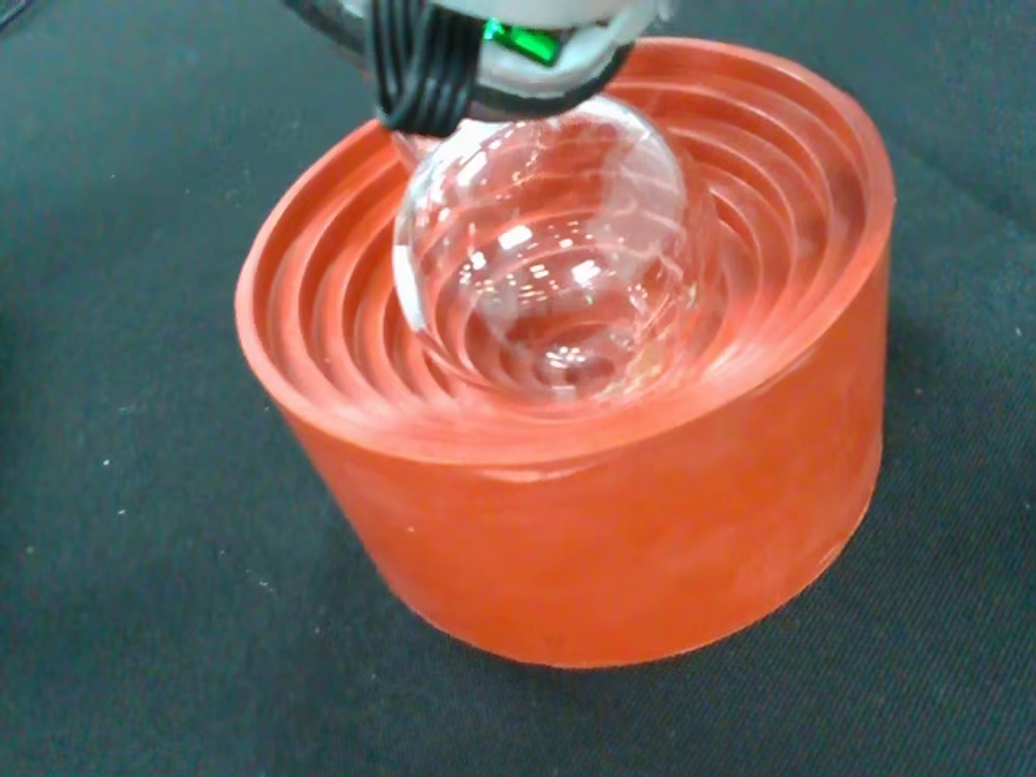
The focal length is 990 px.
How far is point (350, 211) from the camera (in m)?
0.163
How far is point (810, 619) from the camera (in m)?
0.145
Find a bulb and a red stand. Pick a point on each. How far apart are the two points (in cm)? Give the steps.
Bulb: pixel (554, 243), depth ≈ 14.2 cm
Red stand: pixel (615, 534), depth ≈ 12.2 cm
Offset in the image plane ≈ 4.0 cm
Depth offset = 14.2 − 12.2 = 2.0 cm
Total distance = √(offset in the image plane² + depth offset²) = √(4.0² + 2.0²) = 4.5 cm
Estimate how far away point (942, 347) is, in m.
0.176
